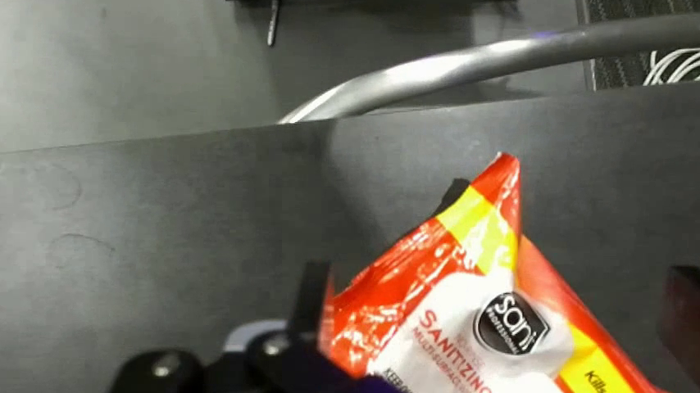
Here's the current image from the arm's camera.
> Tell me the distance from the viewpoint to the point at 621,207.
0.316 m or so.
> Which is nearer to us in this shot, the point at 657,255 or the packet at 497,351?
Looks like the packet at 497,351.
> please estimate depth for the point at 466,18
Close to 1.147 m.
> From the camera, how far is the point at 653,179?
Close to 0.318 m.
